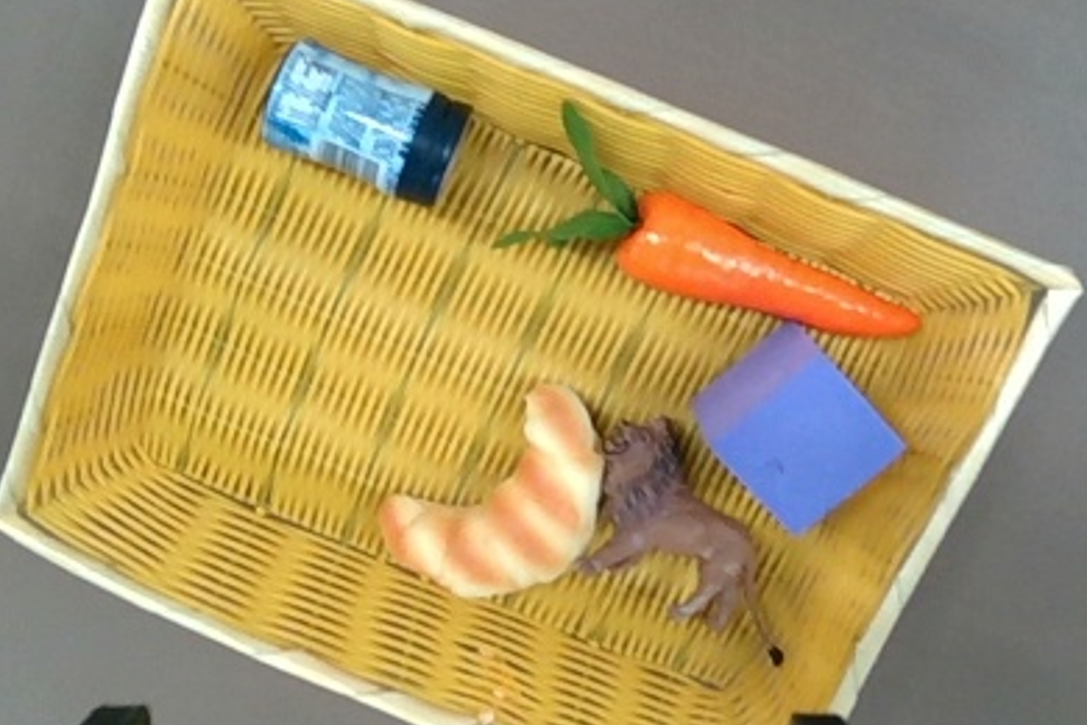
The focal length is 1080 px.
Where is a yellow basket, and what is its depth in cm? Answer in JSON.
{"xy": [282, 341], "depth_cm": 51.8}
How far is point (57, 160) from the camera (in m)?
0.506
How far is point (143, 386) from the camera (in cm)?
52.4
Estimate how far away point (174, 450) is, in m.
0.534
